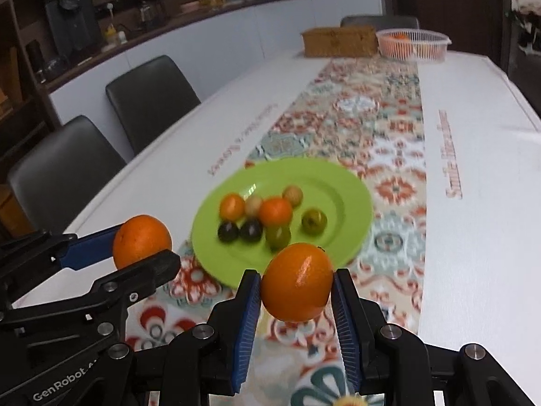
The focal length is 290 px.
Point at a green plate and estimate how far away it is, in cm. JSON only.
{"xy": [329, 186], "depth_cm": 37.0}
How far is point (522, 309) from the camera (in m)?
0.204
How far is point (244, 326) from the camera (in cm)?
8.4
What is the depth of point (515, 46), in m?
1.387
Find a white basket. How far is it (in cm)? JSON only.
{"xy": [425, 45], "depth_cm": 76.0}
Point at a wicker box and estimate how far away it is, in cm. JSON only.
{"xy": [355, 40], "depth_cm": 85.5}
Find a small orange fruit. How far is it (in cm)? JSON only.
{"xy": [298, 279], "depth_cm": 11.1}
